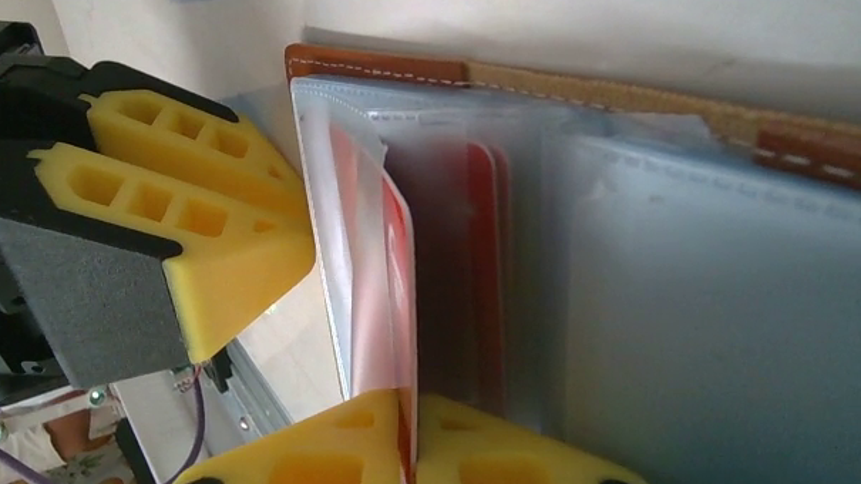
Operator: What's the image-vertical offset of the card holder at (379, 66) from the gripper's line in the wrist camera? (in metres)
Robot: up 0.051 meters
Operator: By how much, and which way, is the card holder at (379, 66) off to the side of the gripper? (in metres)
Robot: left 0.006 meters
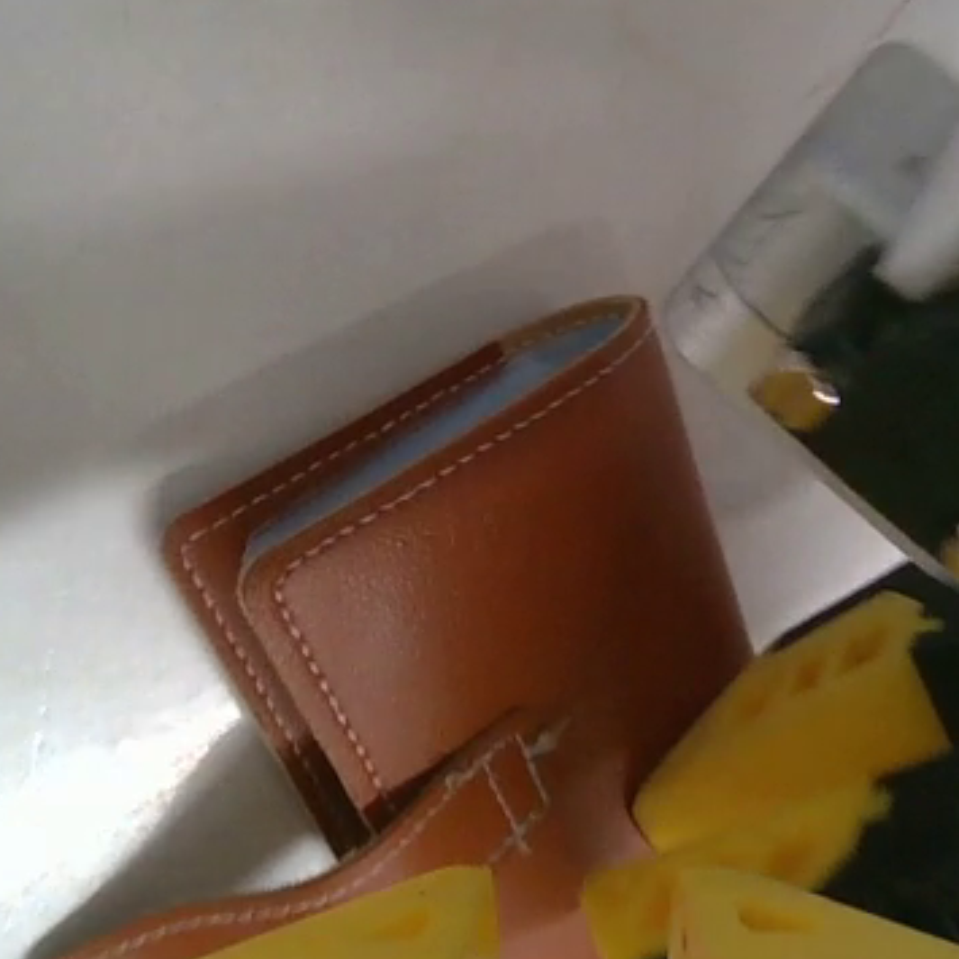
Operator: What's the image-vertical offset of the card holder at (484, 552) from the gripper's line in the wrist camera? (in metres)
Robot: up 0.005 meters
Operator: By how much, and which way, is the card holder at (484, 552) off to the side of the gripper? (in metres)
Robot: left 0.013 meters
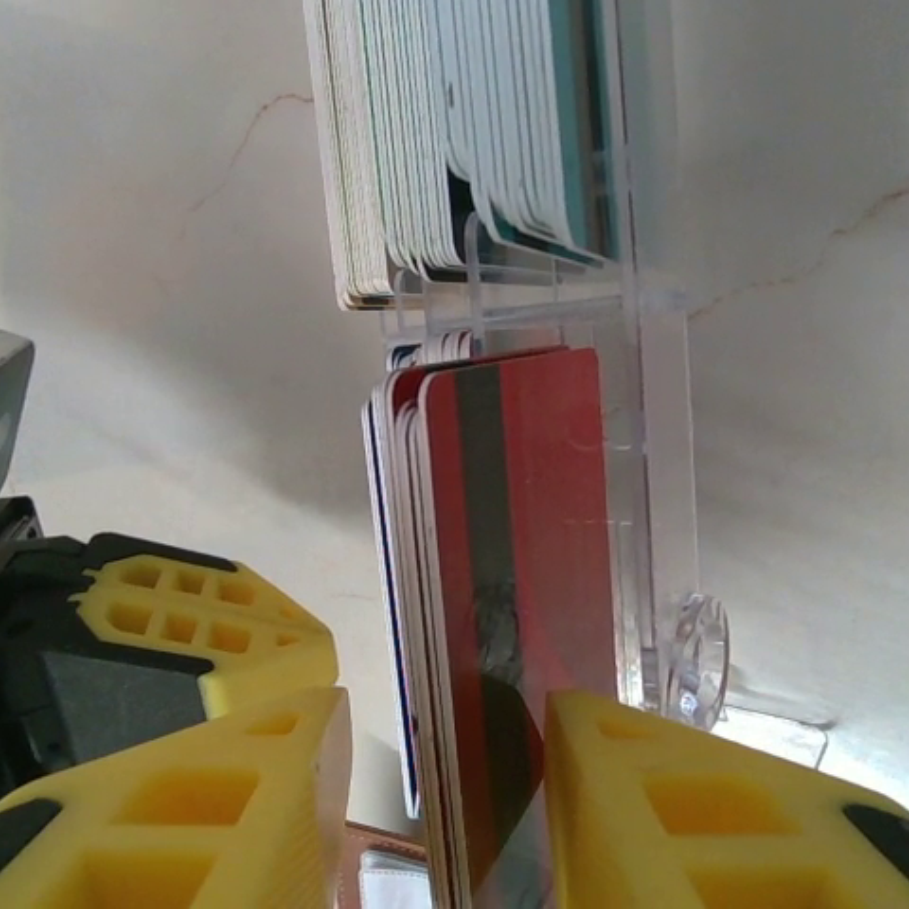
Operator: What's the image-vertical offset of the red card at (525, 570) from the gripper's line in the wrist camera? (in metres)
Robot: up 0.019 meters
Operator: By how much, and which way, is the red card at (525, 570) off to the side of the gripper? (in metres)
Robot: right 0.009 meters
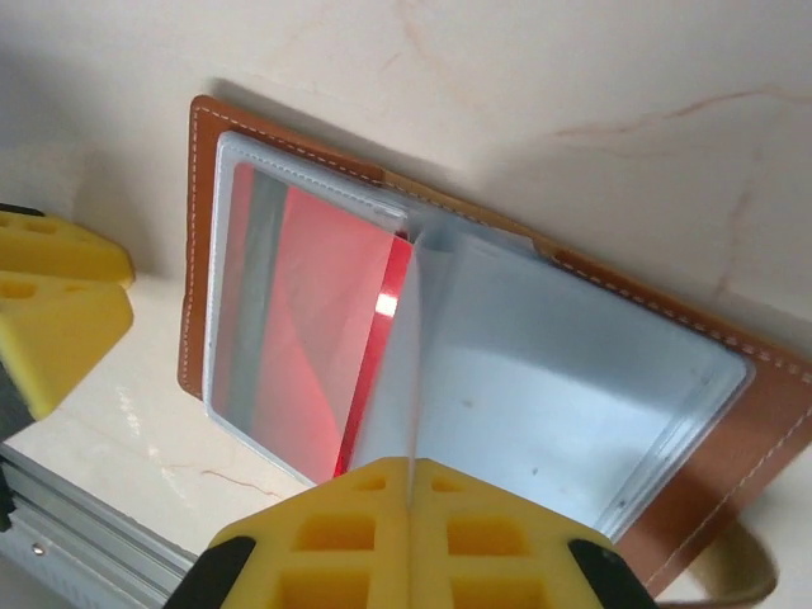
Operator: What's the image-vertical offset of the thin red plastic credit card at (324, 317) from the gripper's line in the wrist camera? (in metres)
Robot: up 0.007 meters
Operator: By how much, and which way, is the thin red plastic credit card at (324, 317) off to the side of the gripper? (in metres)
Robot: left 0.024 meters
